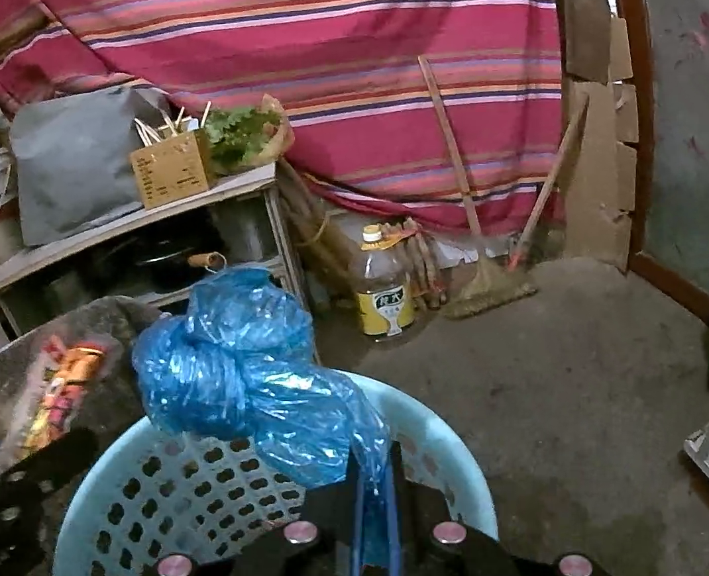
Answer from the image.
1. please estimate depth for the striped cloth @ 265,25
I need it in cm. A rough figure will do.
95
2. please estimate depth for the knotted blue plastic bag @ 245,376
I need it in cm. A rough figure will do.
13
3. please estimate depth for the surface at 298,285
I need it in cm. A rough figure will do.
87
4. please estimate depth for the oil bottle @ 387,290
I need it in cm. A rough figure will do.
107
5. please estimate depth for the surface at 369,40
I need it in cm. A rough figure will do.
104
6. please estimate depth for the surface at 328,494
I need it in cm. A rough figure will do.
9
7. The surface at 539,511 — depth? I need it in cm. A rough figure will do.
62
